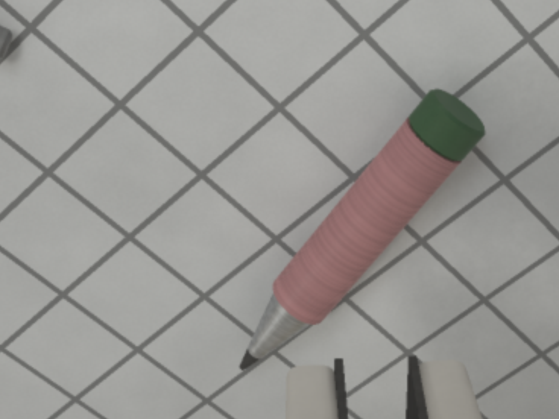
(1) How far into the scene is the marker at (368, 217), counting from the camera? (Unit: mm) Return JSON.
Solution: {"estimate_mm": 258}
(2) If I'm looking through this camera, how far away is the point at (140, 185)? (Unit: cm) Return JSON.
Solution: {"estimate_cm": 27.3}
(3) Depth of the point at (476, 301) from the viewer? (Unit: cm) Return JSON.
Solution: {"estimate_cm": 29.7}
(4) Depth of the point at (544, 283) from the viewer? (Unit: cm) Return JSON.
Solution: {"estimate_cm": 29.3}
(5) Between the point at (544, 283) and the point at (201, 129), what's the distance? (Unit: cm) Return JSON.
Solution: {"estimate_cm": 11.8}
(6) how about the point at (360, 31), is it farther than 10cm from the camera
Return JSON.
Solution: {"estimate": true}
